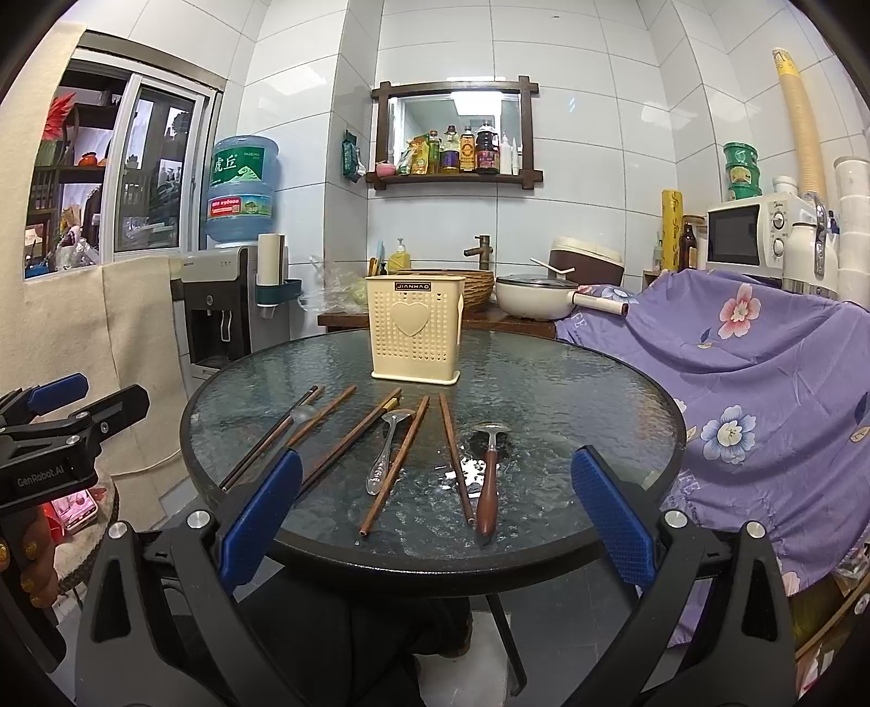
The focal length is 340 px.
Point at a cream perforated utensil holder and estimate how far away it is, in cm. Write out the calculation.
Position in the image: (415, 312)
Endpoints: (370, 327), (460, 331)
Size in pixels = √((460 - 370)² + (331 - 327)²) = 90 px
Real size ≈ 13.5 cm
Distance = focal length · real size / size in pixels = 340 · 13.5 / 90 = 51.0 cm
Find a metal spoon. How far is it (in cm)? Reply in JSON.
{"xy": [381, 465], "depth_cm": 28.5}
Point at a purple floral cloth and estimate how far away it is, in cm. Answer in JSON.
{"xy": [684, 327], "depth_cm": 78.4}
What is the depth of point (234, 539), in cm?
6.1
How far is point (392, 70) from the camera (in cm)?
122.9
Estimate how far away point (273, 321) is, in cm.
110.9
